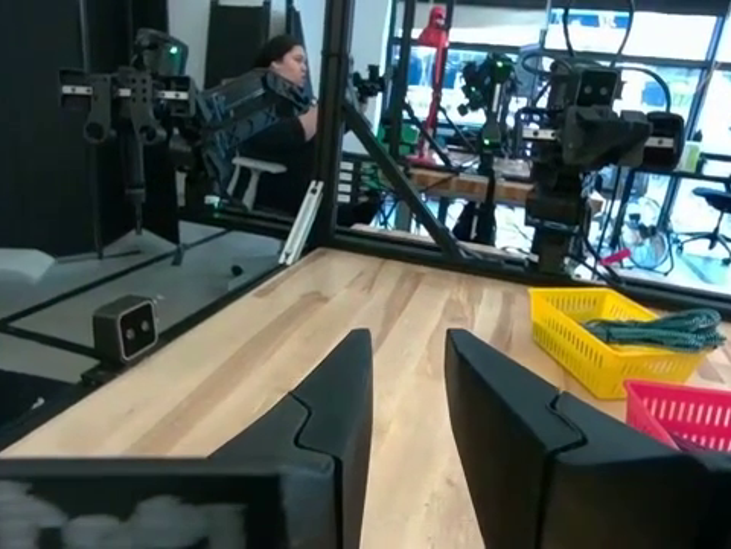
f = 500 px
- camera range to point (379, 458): 354 mm
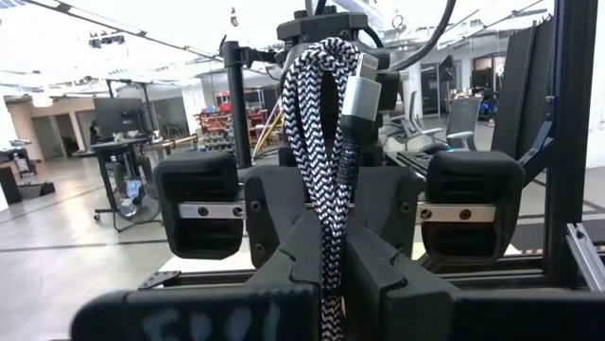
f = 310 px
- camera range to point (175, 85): 4420 mm
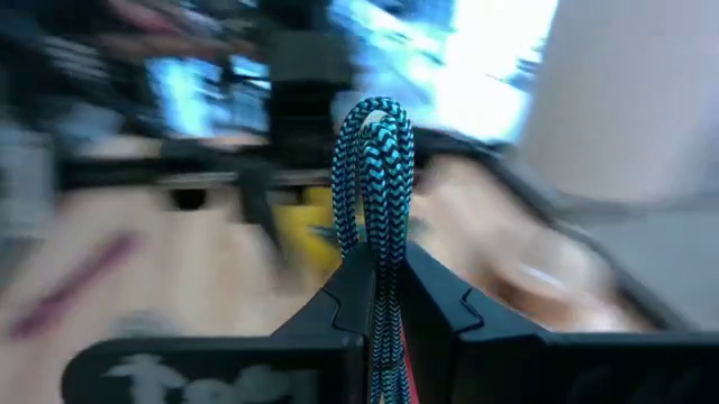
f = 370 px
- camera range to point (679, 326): 400 mm
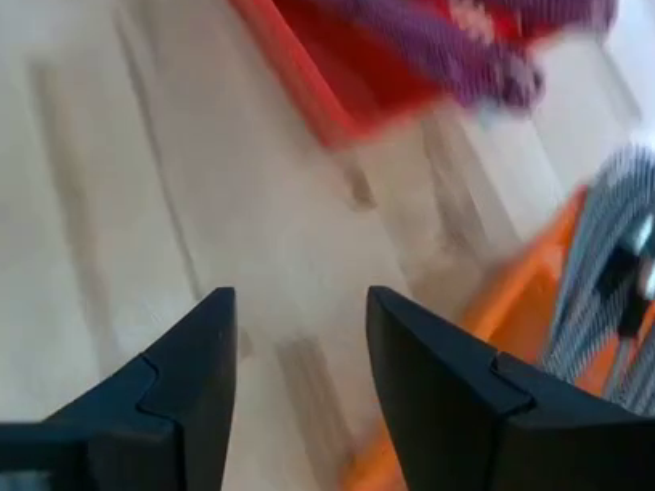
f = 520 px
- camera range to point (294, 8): 245 mm
